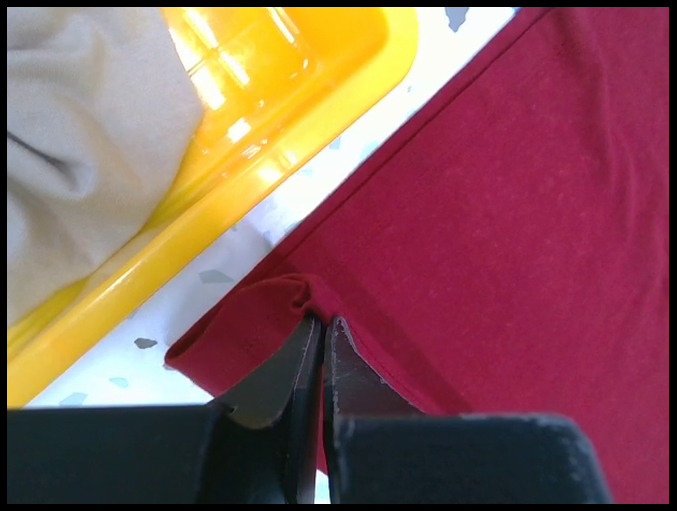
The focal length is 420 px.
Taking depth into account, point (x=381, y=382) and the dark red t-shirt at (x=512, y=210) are 0.169 m apart.
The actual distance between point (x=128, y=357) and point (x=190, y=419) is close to 0.174 m.
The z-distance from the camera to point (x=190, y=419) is 0.033 m.
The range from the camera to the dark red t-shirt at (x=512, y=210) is 0.225 m.
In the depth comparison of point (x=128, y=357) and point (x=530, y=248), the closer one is point (x=128, y=357).
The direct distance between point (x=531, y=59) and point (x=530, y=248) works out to 0.099 m.
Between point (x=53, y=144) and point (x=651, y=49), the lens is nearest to point (x=53, y=144).
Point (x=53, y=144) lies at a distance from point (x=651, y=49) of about 0.294 m.
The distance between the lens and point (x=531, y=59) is 0.208 m.
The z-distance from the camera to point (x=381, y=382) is 0.089 m.
